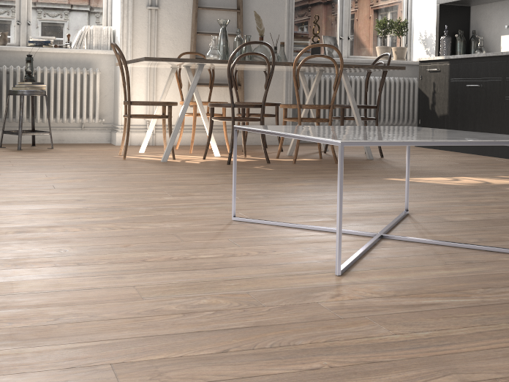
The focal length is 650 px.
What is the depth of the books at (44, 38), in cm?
645.7
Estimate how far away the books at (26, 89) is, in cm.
588.7
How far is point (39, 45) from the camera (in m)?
6.43
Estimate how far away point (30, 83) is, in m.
5.88
